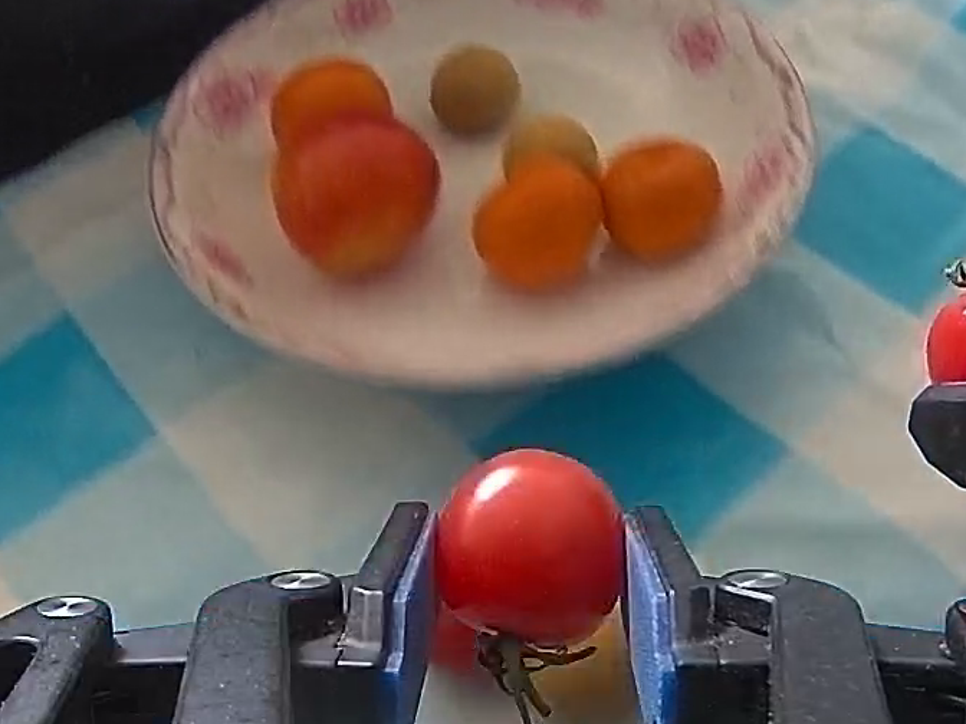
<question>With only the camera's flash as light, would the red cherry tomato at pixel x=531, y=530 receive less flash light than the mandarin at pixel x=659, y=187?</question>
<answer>no</answer>
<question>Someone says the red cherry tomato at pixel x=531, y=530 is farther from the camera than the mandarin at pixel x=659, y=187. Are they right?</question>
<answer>no</answer>
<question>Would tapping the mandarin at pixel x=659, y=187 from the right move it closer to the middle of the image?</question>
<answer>yes</answer>
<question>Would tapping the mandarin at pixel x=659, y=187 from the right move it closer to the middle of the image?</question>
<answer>yes</answer>
